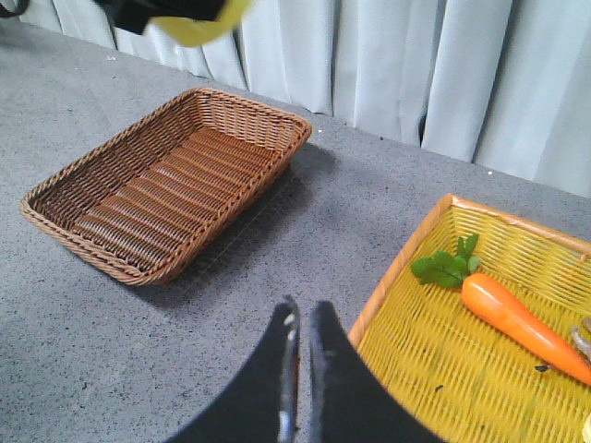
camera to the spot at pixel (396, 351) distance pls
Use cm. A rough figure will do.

44

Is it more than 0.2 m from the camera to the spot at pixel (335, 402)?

No

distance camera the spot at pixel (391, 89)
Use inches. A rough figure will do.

26

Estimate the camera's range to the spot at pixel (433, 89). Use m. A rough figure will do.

0.63

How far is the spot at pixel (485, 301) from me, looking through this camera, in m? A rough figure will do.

0.45

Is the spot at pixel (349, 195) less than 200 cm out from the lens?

Yes

